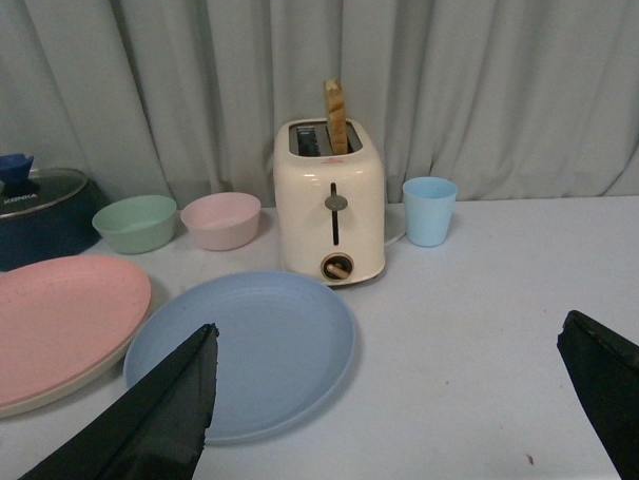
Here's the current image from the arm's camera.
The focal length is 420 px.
> Give me the in-plane correction for aiming the gripper at the plate at (x=287, y=338).
(A) left: 6.4 cm, up: 26.0 cm
(B) left: 6.4 cm, down: 26.0 cm
(C) right: 6.4 cm, up: 26.0 cm
(D) right: 6.4 cm, down: 26.0 cm
(B)
> Where does the toaster at (x=329, y=195) sit laterally compared with the fingertips? Answer in cm.
Left: 1.9 cm.
> What advance is still needed to bring the fingertips level with the plate at (x=287, y=338)?
(A) 26.3 cm
(B) 37.2 cm
(A)
